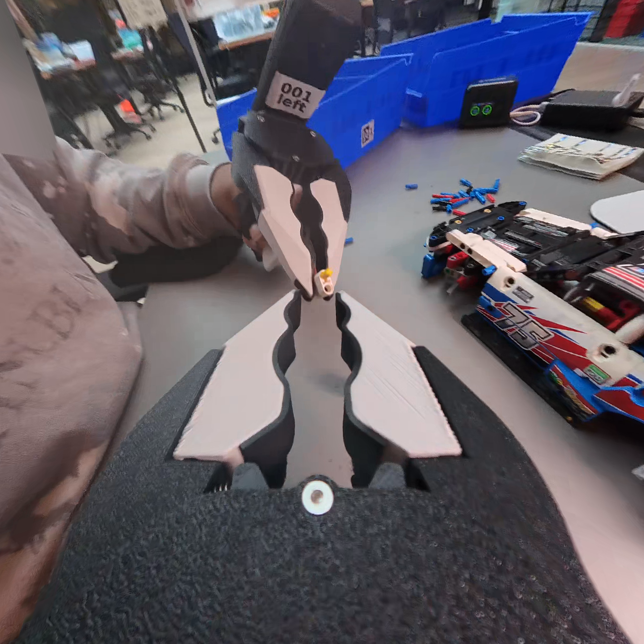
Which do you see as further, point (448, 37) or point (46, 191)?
point (448, 37)

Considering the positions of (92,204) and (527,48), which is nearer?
(92,204)

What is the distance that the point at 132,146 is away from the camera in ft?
11.679

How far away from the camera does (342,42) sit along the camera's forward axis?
6.74 inches

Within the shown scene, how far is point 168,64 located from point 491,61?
402.4 cm

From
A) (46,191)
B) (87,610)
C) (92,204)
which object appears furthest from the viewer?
(92,204)

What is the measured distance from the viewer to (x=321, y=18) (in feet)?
0.518

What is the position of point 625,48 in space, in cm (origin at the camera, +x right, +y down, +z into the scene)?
(322.4, -290.1, 292.4)

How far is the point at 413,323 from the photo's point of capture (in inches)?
9.26

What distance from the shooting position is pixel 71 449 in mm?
184

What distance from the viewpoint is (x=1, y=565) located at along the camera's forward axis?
0.533 ft

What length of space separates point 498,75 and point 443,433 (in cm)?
67.6

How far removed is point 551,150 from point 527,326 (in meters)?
0.336

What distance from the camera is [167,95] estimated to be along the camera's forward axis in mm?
4504

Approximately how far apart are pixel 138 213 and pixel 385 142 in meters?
0.434

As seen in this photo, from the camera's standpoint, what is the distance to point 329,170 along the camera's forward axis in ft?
0.734

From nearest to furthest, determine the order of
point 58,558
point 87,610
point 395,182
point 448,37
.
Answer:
1. point 87,610
2. point 58,558
3. point 395,182
4. point 448,37

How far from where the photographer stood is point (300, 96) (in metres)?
0.207

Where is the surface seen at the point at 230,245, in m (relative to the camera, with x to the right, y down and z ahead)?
(-0.117, -0.098, 0.352)

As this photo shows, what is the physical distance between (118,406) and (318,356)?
0.162 metres

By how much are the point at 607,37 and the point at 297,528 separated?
5.719 metres

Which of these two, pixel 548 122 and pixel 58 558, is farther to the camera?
pixel 548 122

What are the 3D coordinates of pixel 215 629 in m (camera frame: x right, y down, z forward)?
(-0.015, 0.042, 0.038)
